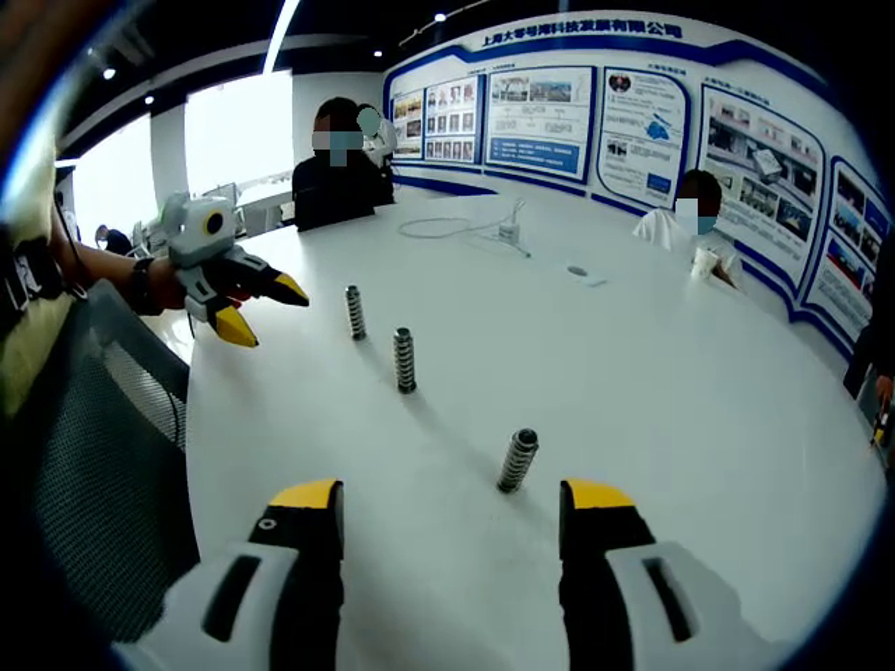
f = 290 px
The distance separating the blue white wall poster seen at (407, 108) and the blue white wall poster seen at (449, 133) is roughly 42.4 inches.
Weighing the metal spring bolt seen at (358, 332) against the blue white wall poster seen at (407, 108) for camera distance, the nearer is the metal spring bolt.
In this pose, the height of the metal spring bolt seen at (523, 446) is 2.3 inches.
